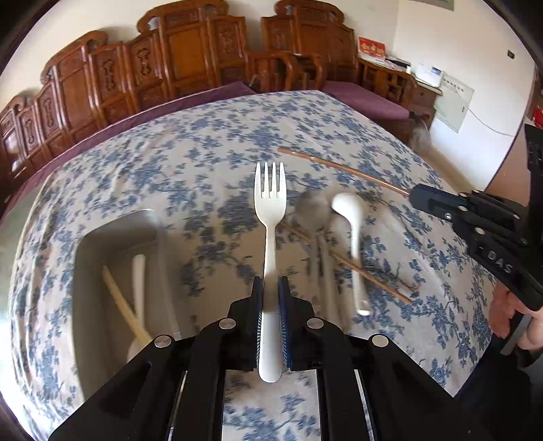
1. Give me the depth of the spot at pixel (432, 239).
0.242 meters.
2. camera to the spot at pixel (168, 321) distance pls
0.175 meters.
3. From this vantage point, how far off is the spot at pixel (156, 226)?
0.214 meters.
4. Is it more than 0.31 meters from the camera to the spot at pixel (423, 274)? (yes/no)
No.
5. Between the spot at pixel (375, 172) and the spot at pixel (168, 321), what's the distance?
0.373 meters.
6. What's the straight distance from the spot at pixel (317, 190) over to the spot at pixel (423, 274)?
0.188 meters.
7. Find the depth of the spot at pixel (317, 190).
0.294 meters.
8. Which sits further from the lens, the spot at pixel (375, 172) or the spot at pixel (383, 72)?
The spot at pixel (383, 72).
